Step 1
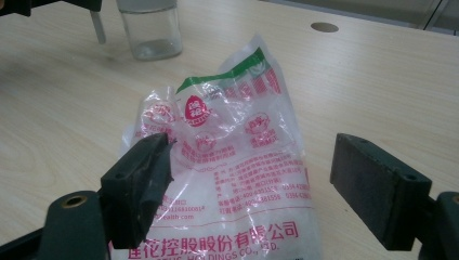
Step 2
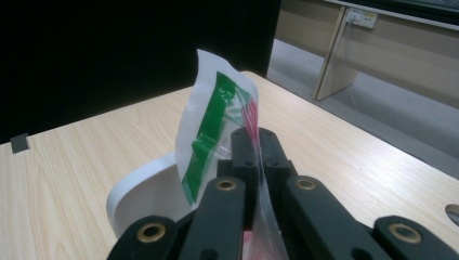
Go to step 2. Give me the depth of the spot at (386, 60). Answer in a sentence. The depth is 1457 mm.
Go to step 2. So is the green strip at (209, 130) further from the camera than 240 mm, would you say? No
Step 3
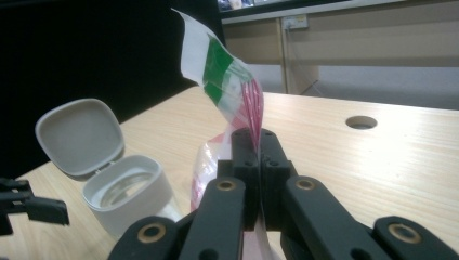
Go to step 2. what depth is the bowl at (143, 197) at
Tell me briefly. Around 140 mm.
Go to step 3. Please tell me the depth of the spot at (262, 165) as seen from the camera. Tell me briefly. Looks like 84 mm.
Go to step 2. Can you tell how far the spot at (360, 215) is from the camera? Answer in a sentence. The spot at (360, 215) sits about 331 mm away.
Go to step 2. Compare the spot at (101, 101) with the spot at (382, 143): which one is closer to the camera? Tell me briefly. Looks like the spot at (382, 143).
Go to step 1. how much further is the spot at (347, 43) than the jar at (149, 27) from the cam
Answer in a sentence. That's about 83 mm.
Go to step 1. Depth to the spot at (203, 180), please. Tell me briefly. 146 mm from the camera.
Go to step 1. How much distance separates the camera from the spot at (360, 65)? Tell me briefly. Around 333 mm.
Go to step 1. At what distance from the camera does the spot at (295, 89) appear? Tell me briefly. Around 289 mm.
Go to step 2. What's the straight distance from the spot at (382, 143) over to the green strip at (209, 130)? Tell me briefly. Best guess: 460 mm.
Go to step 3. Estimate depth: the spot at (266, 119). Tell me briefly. Close to 501 mm.
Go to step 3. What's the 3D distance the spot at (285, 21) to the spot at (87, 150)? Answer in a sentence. I'd say 1731 mm.
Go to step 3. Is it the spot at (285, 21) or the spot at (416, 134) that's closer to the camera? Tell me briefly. Looks like the spot at (416, 134).
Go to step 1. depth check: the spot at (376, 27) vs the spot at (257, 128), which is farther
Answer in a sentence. I'd go with the spot at (376, 27).
